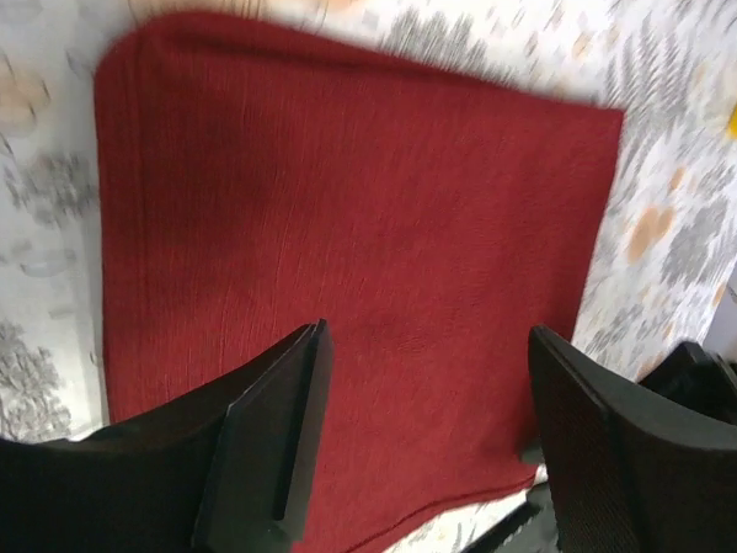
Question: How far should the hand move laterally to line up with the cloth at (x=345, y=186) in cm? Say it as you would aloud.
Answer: Three centimetres to the left.

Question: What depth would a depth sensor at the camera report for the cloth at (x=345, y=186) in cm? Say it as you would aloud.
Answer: Eighteen centimetres.

